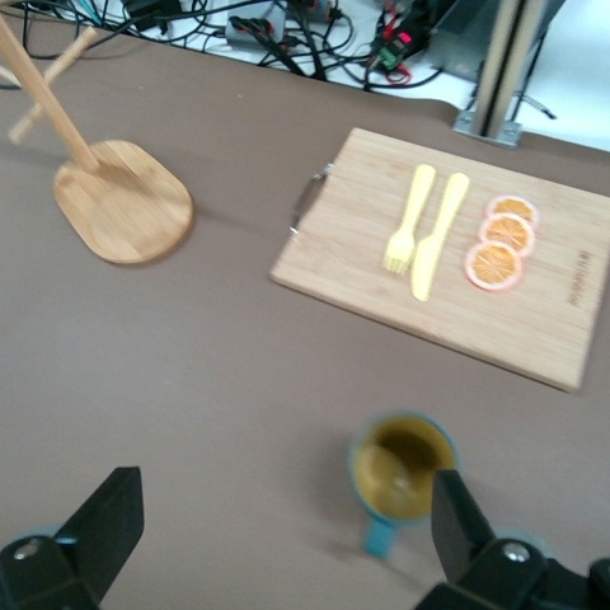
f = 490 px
The gripper's remaining advance to be level with the cup near x=403, y=464 is 25 cm.
